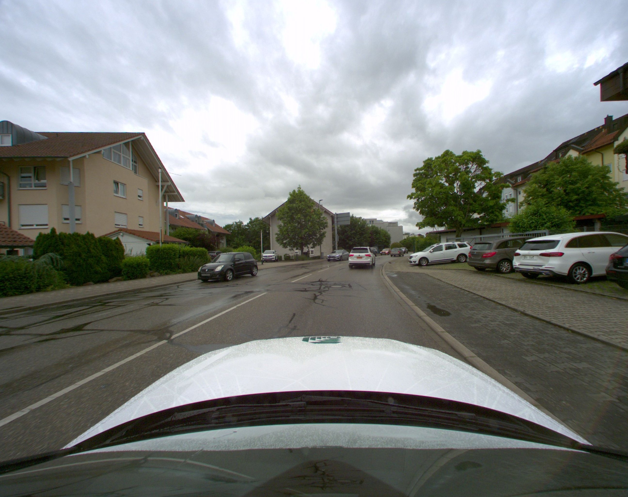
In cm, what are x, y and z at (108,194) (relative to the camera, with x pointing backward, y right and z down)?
(-2016, -1802, -447)

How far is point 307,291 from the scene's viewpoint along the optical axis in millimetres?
8298

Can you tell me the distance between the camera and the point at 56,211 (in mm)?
16957

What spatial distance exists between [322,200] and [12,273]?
30.2m

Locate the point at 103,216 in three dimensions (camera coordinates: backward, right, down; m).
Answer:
(-19.56, -17.92, -2.49)

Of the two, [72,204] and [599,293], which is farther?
[72,204]

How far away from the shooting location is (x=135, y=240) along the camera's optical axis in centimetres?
1786

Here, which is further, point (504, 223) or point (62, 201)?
point (504, 223)

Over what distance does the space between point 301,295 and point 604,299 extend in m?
7.64

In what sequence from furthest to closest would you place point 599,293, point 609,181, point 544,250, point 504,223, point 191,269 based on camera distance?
point 609,181 → point 504,223 → point 191,269 → point 544,250 → point 599,293

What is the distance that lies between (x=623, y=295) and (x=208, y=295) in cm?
1117

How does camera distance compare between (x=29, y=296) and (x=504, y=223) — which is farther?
(x=504, y=223)

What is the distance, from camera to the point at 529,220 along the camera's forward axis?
14132 millimetres

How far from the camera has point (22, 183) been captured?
1697cm

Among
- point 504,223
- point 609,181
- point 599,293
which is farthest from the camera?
point 609,181

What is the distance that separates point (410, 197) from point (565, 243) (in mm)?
15778

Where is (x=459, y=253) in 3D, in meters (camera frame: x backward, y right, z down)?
(-16.73, 10.04, 0.44)

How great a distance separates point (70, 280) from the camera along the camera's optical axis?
11.2 meters

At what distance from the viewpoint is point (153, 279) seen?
12729mm

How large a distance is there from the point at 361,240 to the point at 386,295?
4356 centimetres

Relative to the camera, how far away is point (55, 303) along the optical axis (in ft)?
24.7

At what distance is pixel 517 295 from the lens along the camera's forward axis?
640 cm

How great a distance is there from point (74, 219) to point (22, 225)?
3.48 meters
